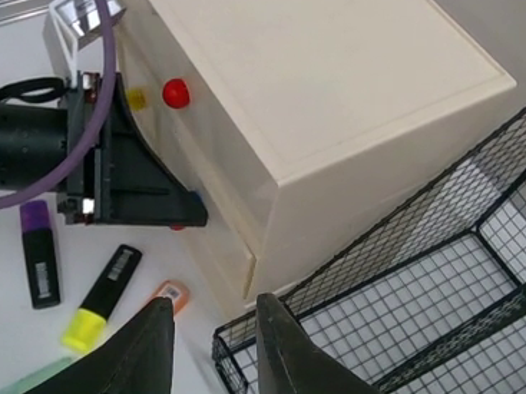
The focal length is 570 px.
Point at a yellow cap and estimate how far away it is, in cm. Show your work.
Pixel: (80, 337)
Endpoints: (74, 350), (93, 313)
Size in the image = sqrt((93 - 74)^2 + (350 - 313)^2) = 42 px
Real size: about 3.4 cm
Depth = focal length * real size / size in the image = 570 * 3.4 / 42 = 46.1 cm
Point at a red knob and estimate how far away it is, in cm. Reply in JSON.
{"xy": [177, 95], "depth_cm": 35.7}
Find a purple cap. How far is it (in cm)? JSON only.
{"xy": [33, 217], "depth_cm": 52.1}
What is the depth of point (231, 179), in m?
0.346
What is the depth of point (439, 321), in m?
0.517
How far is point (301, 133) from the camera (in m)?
0.303
